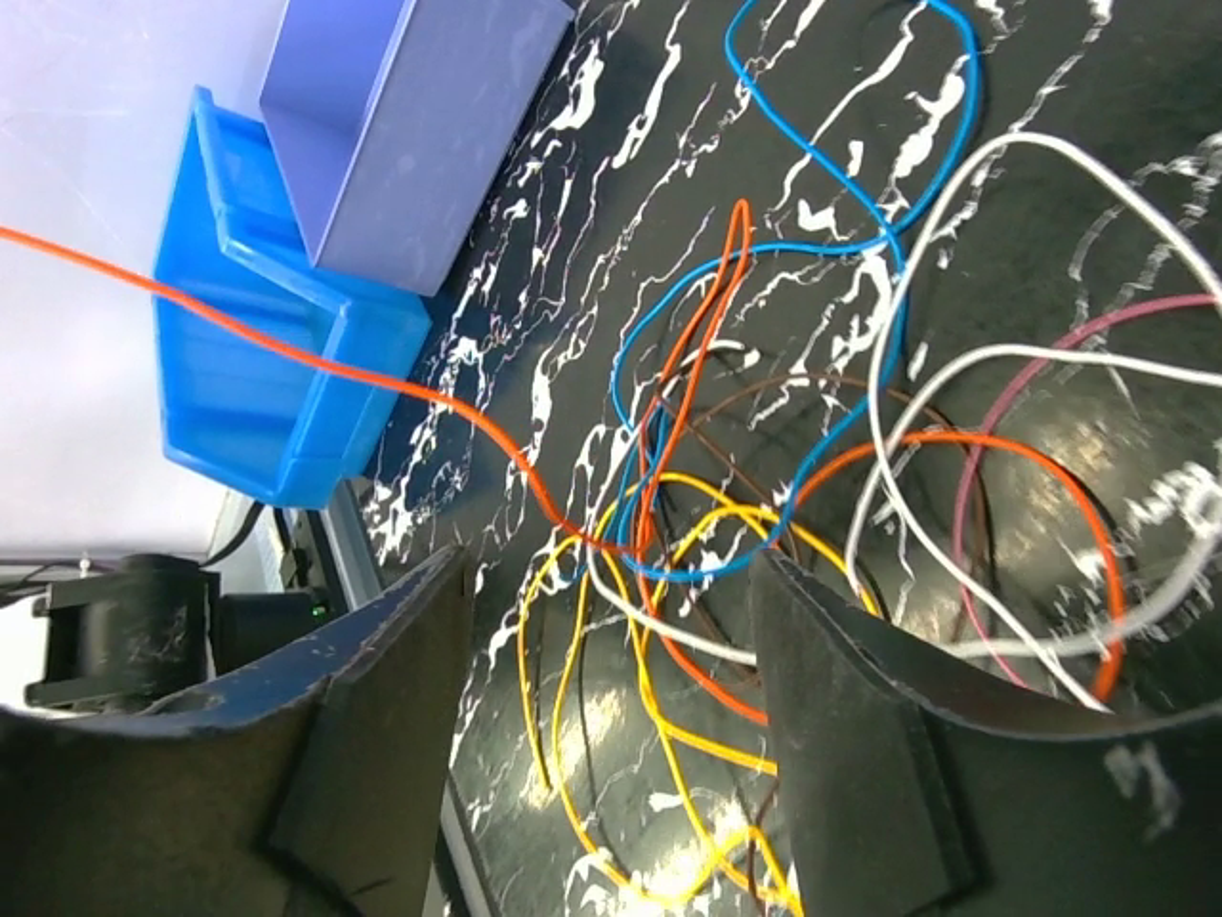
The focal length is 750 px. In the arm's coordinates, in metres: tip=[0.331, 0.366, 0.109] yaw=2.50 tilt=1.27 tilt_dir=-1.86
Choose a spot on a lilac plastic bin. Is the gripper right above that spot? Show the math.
Lilac plastic bin: pixel (392, 100)
Going straight down, the gripper lands at: (865, 585)
Offset right in the image ≈ -0.174 m
Offset up in the image ≈ 0.230 m
Image right, in the arm's axes = (cos(yaw), sin(yaw)) = (cos(2.50), sin(2.50)) = (-0.801, 0.598)
Image up, in the arm's axes = (-sin(yaw), cos(yaw)) = (-0.598, -0.801)
Move = offset right * image right + offset up * image up = -0.174 * (-0.801, 0.598) + 0.230 * (-0.598, -0.801) = (0.002, -0.288) m
Target = tip + move = (0.331, 0.366) + (0.002, -0.288) = (0.333, 0.078) m
Length of the move = sqrt(0.002^2 + (-0.288)^2) = 0.288 m
Lined up (within 0.02 m)? 0.288 >= 0.02, so no
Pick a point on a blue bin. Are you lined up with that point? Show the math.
Blue bin: pixel (273, 428)
Going straight down, the gripper lands at: (865, 585)
Offset right in the image ≈ -0.386 m
Offset up in the image ≈ 0.126 m
Image right, in the arm's axes = (cos(yaw), sin(yaw)) = (cos(2.50), sin(2.50)) = (-0.801, 0.598)
Image up, in the arm's axes = (-sin(yaw), cos(yaw)) = (-0.598, -0.801)
Move = offset right * image right + offset up * image up = -0.386 * (-0.801, 0.598) + 0.126 * (-0.598, -0.801) = (0.234, -0.332) m
Target = tip + move = (0.331, 0.366) + (0.234, -0.332) = (0.565, 0.034) m
Length of the move = sqrt(0.234^2 + (-0.332)^2) = 0.406 m
Lined up (within 0.02 m)? 0.406 >= 0.02, so no
